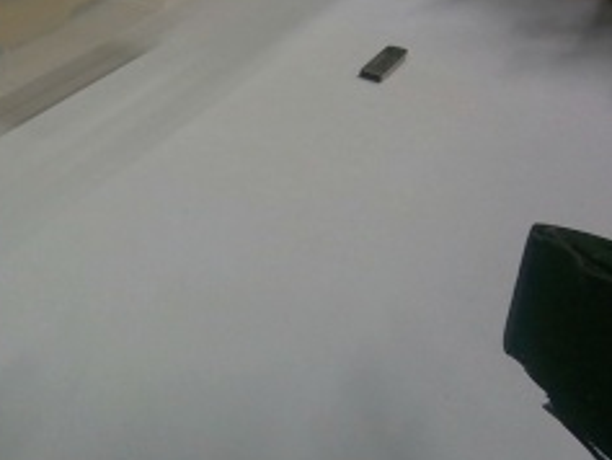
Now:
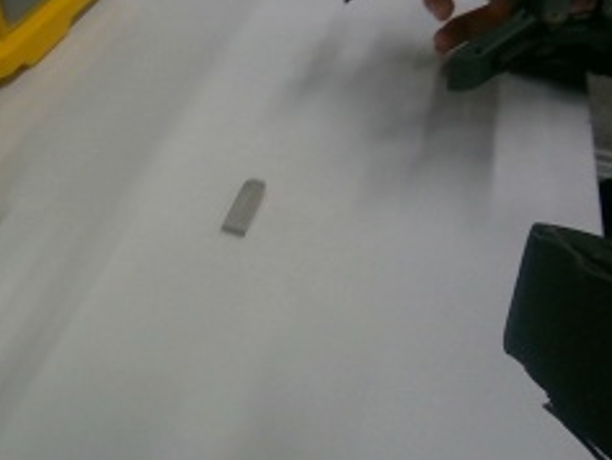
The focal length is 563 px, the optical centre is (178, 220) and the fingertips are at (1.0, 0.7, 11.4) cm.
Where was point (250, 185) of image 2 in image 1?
[391, 49]
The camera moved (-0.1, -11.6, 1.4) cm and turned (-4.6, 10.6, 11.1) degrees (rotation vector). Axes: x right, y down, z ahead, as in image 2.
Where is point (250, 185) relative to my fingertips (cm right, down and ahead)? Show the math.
In image 1: (391, 49)
Lens distortion: small
Corrected for the turn = (391, 49) rotated by (4.6, -10.6, -11.1) degrees = (244, -20)
Disparity in y = -20 - 185 = -205 px
Pixels from centre = -20 - 220 = -240 px
Depth = (focal length · move down - pixels from centre · move ahead) / disparity = (563 · (-11.6) - (-240) · 1.4) / (-205) = (-6530.8 - (-336)) / (-205) = -6194.8 / (-205) = 30.2 cm
Right of the camera = (x - centre x) · depth / focal length = (250 - 178) · 30.2 / 563 = 3.9 cm
Down from the camera = (y - centre y) · depth / focal length = (185 - 220) · 30.2 / 563 = -1.9 cm
From the fingertips = (right, down, depth) - fingertips = (3.9, -1.9, 30.2) - (1.0, 0.7, 11.4) = (2.9, -2.6, 18.8) cm
Between the fingers? no
